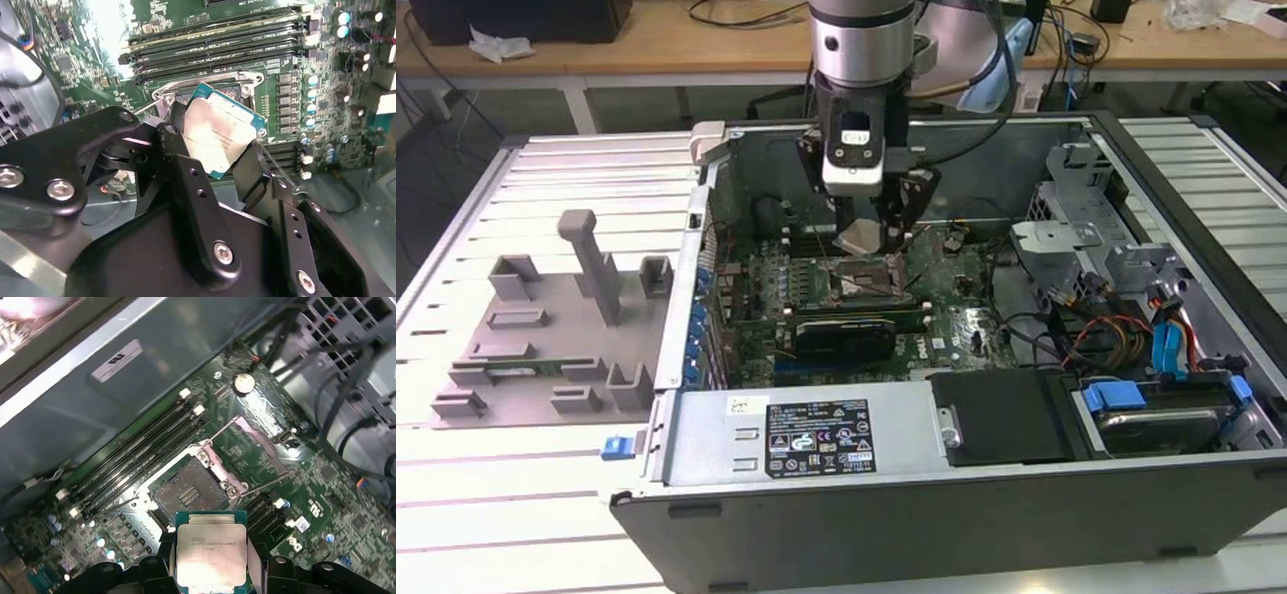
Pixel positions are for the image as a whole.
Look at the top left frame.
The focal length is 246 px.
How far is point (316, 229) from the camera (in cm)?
10.8
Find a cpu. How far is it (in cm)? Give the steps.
Pixel: (218, 131)
Opposite edges: (184, 115), (243, 150)
Span in the image = √((243 - 184)² + (150 - 115)²) = 69 px
True span ≈ 4.2 cm
Distance = focal length · true span / span in the image = 246 · 4.2 / 69 = 15.0 cm
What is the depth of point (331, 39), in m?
0.20
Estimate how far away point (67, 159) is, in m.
0.07
